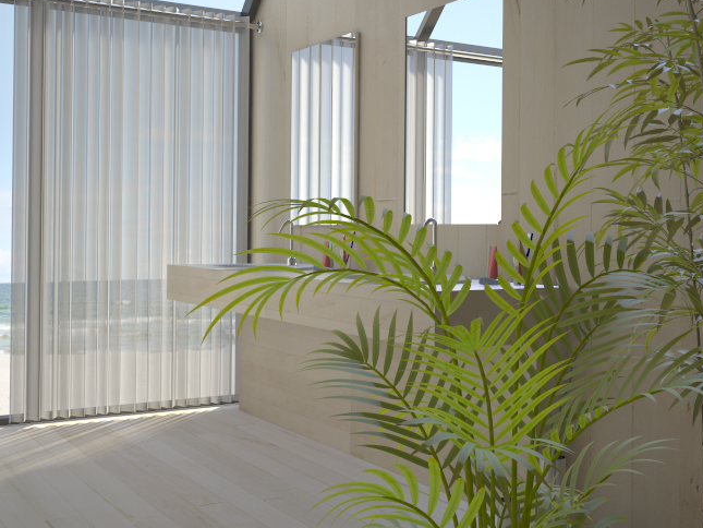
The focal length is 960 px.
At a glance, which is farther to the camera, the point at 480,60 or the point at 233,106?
the point at 233,106

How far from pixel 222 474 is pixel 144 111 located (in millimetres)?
2026

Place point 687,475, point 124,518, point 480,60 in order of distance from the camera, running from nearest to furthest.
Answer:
point 687,475, point 124,518, point 480,60

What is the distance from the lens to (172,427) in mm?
4756

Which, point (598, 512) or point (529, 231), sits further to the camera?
point (529, 231)

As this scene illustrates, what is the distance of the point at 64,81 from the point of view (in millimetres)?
4806

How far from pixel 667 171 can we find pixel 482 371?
5.22 feet

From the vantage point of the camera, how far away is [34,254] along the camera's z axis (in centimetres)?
475

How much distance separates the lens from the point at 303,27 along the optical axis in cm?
480

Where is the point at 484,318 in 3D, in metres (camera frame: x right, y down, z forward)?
(0.41, 0.17, 2.97)

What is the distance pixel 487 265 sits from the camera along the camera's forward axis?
3376 millimetres

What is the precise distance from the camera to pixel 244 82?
17.1 feet

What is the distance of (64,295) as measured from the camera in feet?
15.8

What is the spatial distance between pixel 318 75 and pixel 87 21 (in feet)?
3.89

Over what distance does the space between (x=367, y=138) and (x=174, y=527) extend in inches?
74.2

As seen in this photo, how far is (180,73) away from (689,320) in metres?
3.25

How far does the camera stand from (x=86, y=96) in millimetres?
4800

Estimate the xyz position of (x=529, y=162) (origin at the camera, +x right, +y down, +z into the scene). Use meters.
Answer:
(0.62, -0.35, 3.30)

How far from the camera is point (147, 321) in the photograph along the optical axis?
16.4ft

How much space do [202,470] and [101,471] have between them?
15.2 inches

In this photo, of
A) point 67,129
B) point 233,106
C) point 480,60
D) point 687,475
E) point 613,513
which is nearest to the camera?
point 687,475

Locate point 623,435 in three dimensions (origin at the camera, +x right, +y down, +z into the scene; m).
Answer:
(0.83, 0.53, 2.93)

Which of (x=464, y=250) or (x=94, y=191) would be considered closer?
(x=464, y=250)
